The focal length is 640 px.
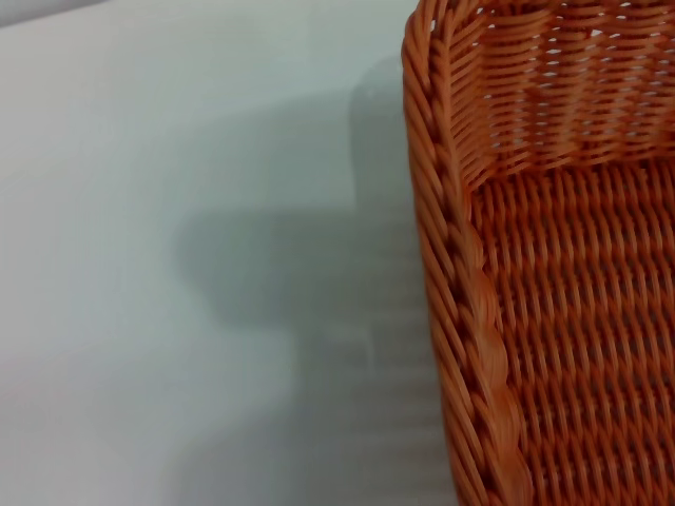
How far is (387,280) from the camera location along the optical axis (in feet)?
0.992

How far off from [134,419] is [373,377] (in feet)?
0.345

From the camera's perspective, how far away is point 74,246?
307 mm

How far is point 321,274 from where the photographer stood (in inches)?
11.92

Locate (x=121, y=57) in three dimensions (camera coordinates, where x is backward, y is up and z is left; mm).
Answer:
(-343, 105, 110)

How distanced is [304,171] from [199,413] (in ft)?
0.414

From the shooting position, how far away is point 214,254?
1.003ft

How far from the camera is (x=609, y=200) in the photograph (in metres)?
0.312

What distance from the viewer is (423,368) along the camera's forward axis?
0.288m

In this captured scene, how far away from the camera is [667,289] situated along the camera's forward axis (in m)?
0.299

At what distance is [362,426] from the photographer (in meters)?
0.279

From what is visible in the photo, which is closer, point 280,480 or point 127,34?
point 280,480

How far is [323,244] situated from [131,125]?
117 millimetres

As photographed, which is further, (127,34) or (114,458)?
(127,34)

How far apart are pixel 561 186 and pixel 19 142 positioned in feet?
0.880

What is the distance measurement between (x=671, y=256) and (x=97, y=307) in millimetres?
267

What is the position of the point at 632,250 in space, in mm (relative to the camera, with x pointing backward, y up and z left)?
(-304, 3, -141)

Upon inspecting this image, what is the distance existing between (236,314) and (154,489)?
0.265 ft

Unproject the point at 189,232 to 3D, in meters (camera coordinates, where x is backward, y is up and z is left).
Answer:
(-0.310, 0.011, 0.068)

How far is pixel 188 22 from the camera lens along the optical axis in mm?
350
